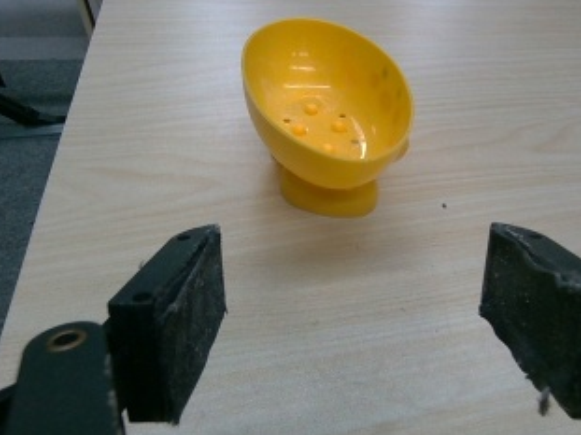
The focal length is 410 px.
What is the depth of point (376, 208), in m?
0.21
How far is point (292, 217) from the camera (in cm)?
20.1
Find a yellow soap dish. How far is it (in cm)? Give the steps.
Pixel: (329, 99)
Opposite edges: (326, 23), (326, 213)
Apparent size = 213 - 23 = 190 px
Physical size ≈ 10.1 cm
Distance = focal length × physical size / apparent size = 410 × 10.1 / 190 = 21.8 cm
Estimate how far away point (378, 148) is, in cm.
19.9
